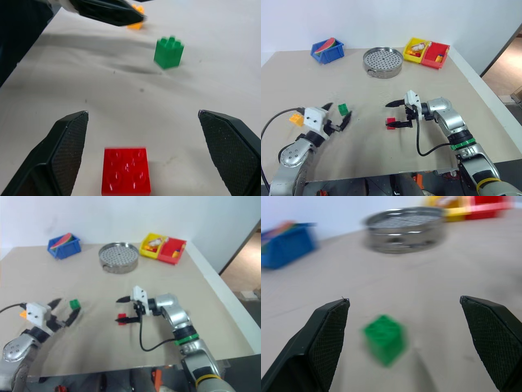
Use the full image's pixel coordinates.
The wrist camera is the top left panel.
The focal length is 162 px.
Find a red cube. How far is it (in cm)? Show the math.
Pixel: (127, 176)
Opposite edges: (103, 171), (149, 171)
Apparent size = 149 - 103 = 46 px
Real size ≈ 3.1 cm
Distance from the camera = focal length · real size / apparent size = 162 · 3.1 / 46 = 10.9 cm
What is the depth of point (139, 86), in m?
0.221
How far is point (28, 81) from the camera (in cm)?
22.3
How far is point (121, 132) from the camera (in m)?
0.167
